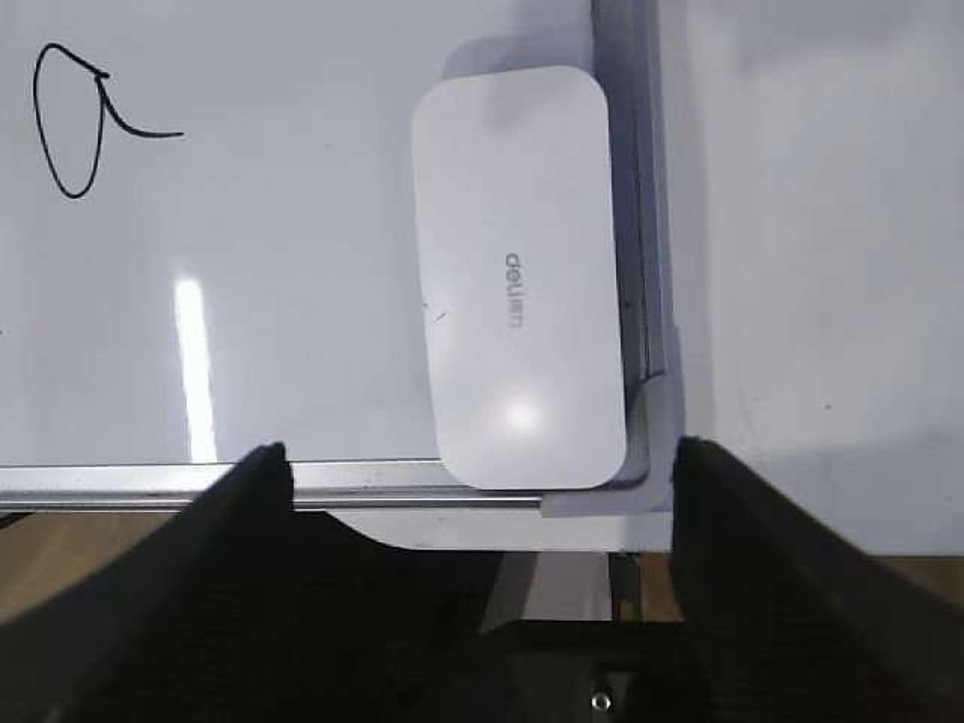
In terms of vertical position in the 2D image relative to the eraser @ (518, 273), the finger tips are further down.
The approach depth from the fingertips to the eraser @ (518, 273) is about 11 cm.
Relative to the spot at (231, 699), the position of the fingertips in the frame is higher.
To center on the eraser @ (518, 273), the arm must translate right.
